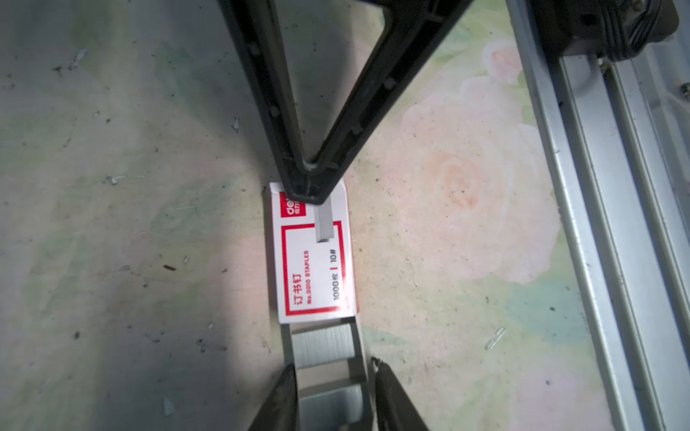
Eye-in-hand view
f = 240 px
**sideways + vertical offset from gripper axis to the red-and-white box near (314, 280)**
left 0.7 centimetres; up 3.2 centimetres

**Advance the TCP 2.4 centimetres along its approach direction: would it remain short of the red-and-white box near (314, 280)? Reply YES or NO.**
NO

